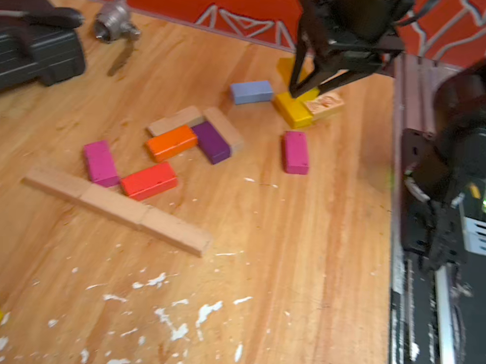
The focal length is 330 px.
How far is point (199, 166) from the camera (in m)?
0.429
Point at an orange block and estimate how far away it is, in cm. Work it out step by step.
Pixel: (174, 141)
Edge pixels: (150, 153), (193, 132)
Apparent span = √((193 - 150)² + (153 - 132)²) = 48 px
Real span ≈ 6.3 cm
Distance = focal length · real span / apparent span = 330 · 6.3 / 48 = 43.3 cm
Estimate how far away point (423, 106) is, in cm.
54.5
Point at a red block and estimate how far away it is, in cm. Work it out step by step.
Pixel: (151, 181)
Edge pixels: (124, 191), (174, 172)
Apparent span = √((174 - 124)² + (191 - 172)²) = 53 px
Real span ≈ 6.2 cm
Distance = focal length · real span / apparent span = 330 · 6.2 / 53 = 38.6 cm
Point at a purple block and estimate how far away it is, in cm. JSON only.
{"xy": [102, 172], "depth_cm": 39.3}
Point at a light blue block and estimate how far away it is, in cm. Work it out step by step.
Pixel: (252, 90)
Edge pixels: (232, 94), (272, 90)
Apparent span = √((272 - 232)² + (94 - 90)²) = 40 px
Real span ≈ 6.2 cm
Distance = focal length · real span / apparent span = 330 · 6.2 / 40 = 51.1 cm
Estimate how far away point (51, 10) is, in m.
0.462
